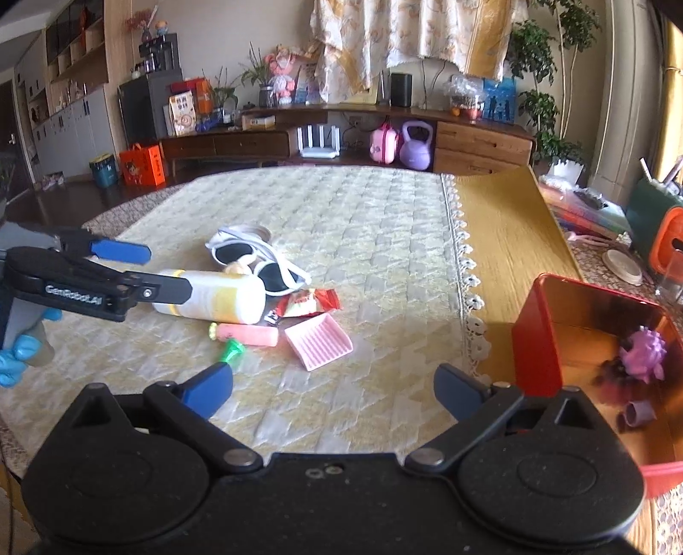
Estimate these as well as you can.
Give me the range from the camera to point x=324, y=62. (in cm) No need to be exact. It's 150 centimetres away.
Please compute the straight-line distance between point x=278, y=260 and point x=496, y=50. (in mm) Around 1740 millimetres.
